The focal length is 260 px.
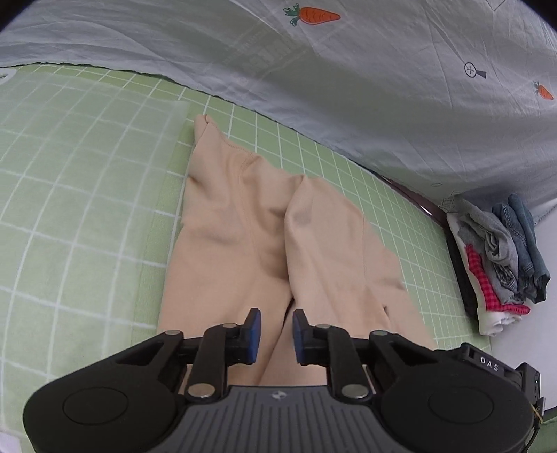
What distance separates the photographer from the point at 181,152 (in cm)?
23.6

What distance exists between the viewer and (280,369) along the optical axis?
0.15 m

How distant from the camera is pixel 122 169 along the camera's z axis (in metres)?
0.19

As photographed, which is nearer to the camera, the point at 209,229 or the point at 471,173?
the point at 209,229

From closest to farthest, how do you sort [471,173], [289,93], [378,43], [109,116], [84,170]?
[84,170], [109,116], [378,43], [289,93], [471,173]

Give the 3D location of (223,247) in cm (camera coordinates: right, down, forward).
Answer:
(-4.1, -0.5, 19.3)

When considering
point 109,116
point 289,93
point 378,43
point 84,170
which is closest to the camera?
point 84,170

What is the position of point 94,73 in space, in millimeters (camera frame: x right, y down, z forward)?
(-234, -231, 207)

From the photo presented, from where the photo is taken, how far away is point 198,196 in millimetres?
194

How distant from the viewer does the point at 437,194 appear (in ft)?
1.78

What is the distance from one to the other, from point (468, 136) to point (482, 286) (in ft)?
1.09

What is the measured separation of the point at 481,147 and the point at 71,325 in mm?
680

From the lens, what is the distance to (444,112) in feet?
1.11

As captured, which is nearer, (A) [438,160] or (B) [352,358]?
(B) [352,358]

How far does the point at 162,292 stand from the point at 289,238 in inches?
4.07

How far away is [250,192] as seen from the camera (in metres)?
0.24

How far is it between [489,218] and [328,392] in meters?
0.62

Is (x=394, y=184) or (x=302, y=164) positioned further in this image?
(x=394, y=184)

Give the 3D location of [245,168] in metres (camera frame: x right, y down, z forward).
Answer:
(-0.033, -0.087, 0.255)

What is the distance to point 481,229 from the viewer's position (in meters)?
0.48

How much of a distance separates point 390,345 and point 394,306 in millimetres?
272

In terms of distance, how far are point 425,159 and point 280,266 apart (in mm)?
429

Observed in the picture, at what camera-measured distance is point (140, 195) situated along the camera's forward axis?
191mm
